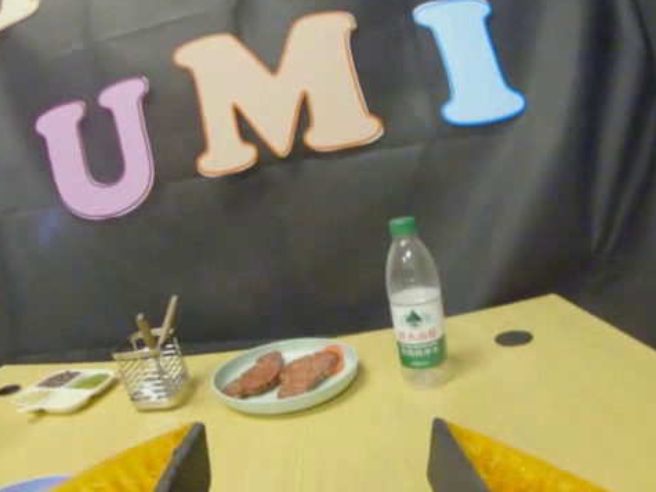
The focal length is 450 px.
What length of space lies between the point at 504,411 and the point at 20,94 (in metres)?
1.237

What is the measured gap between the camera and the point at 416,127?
2.760ft

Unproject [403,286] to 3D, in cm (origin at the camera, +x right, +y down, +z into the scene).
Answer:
(8.9, 5.4, 52.1)

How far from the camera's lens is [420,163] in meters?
0.849

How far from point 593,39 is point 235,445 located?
1016 mm

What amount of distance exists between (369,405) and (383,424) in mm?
52

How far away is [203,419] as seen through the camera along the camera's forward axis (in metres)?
0.533

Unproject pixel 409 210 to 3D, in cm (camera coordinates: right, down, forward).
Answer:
(15.7, -7.8, 86.2)

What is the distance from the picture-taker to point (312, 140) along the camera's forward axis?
2.810 ft

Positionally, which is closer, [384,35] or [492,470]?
[492,470]

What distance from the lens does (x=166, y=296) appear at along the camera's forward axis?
3.022ft

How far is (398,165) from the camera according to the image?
2.799 ft

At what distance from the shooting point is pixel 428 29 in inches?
31.85

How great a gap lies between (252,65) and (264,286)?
0.517 m

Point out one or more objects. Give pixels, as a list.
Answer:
- water bottle [417,301]

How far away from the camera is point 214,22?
0.833 metres

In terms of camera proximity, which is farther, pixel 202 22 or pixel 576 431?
pixel 202 22

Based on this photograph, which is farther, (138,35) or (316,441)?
(138,35)
